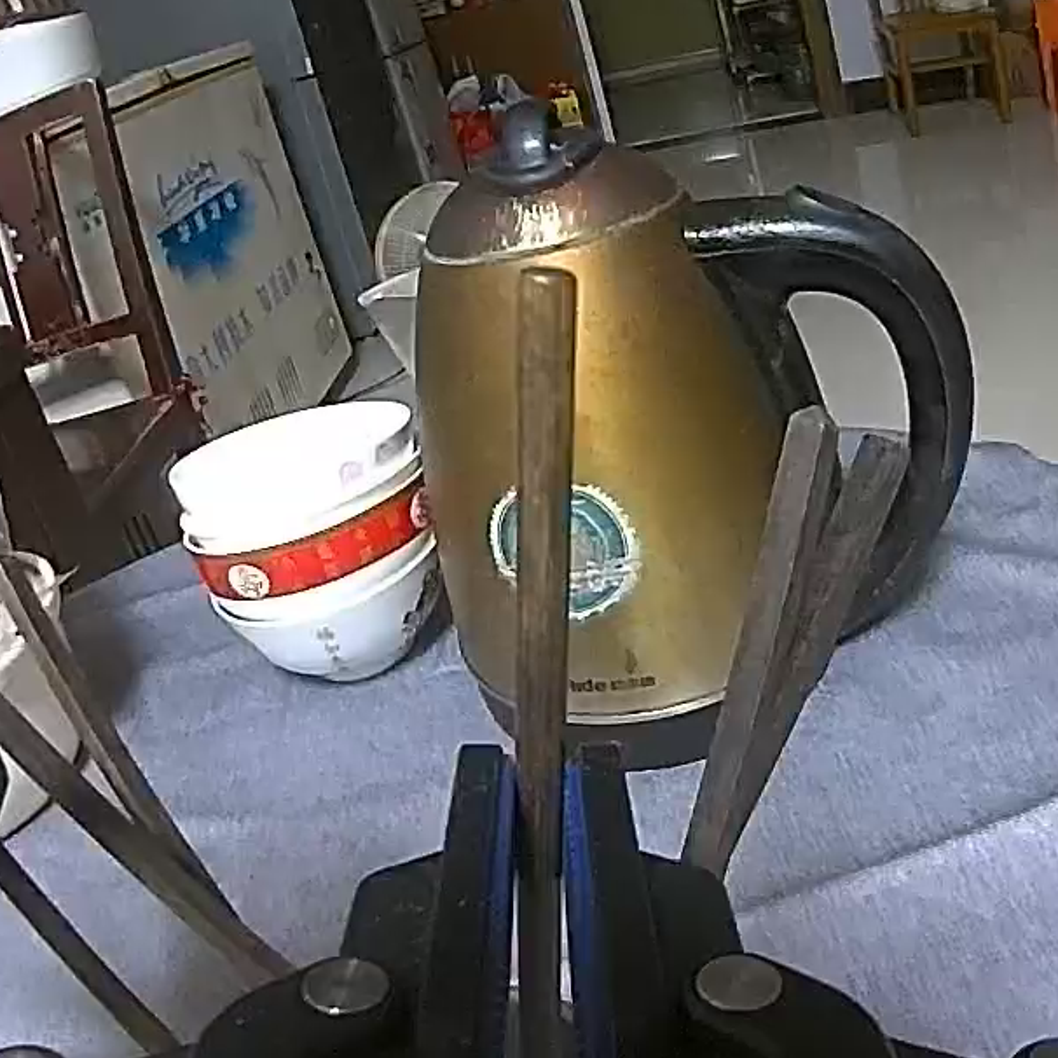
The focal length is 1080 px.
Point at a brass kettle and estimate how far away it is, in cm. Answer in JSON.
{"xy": [695, 374], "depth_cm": 34.9}
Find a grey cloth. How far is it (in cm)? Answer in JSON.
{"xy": [1053, 800], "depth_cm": 32.0}
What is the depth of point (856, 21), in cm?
402.7
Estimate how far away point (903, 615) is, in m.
0.434
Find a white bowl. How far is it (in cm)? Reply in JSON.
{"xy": [355, 634], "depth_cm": 46.2}
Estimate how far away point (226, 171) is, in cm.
218.2
